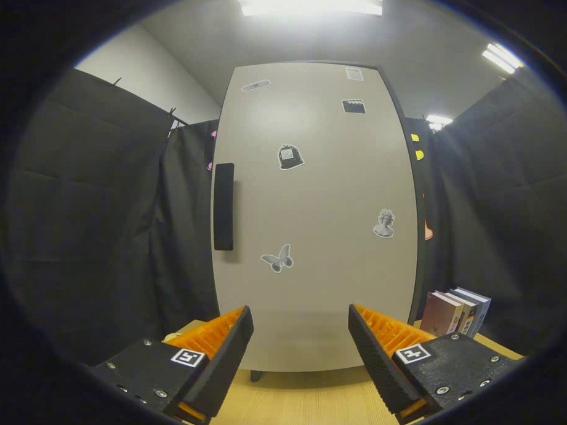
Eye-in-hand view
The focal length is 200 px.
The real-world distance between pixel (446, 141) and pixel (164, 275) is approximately 68 in.
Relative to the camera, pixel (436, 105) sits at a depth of 79 in.
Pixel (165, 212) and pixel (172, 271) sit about 14 in from each other.
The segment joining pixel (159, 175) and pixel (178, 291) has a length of 29 in.
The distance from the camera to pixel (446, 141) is 30 in.
